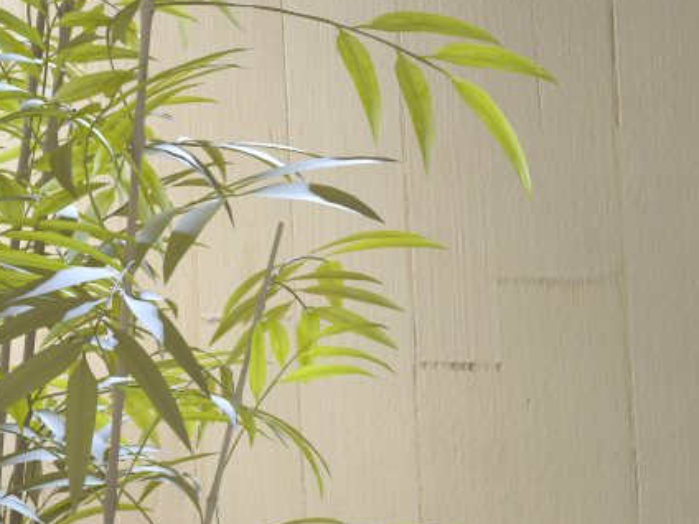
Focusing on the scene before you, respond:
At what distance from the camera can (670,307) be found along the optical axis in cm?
126

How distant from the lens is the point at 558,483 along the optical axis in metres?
1.35

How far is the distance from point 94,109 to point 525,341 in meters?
0.61

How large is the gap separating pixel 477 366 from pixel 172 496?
0.54 metres

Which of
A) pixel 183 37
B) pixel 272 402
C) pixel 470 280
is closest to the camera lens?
pixel 183 37

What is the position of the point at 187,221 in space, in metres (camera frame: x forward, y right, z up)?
(0.78, -0.09, 0.02)

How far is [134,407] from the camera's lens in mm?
1290

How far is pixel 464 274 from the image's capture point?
4.69 feet

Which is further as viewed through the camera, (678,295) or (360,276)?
(678,295)

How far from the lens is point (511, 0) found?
1.38 m

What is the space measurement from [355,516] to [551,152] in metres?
0.46

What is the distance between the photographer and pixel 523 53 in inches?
53.9

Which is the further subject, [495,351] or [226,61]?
[226,61]

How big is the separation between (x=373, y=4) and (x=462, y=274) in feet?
1.00

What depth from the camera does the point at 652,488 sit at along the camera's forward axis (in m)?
1.27

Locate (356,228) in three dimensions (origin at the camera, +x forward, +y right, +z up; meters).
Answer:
(1.54, 0.01, 0.04)

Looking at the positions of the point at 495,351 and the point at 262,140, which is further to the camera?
the point at 262,140

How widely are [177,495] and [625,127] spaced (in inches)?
30.9

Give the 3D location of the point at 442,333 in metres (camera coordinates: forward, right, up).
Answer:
(1.45, 0.09, -0.07)

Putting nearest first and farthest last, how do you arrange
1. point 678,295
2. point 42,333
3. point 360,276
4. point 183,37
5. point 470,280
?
point 360,276 < point 678,295 < point 183,37 < point 470,280 < point 42,333

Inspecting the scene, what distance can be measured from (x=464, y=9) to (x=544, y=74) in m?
0.52

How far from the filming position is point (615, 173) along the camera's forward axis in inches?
50.9

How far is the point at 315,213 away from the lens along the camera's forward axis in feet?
5.21
